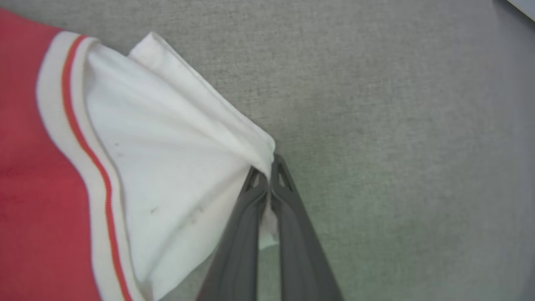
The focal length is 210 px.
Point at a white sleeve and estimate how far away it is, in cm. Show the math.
Pixel: (167, 138)
Edge pixels: (118, 174), (265, 131)
Apparent span = sqrt((265 - 118)**2 + (174 - 131)**2) = 153 px
Actual span ~ 8.1 cm
Distance from the camera = focal length * actual span / apparent span = 210 * 8.1 / 153 = 11.1 cm
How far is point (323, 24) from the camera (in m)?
0.116
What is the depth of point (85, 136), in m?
0.101
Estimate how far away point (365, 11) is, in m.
0.119
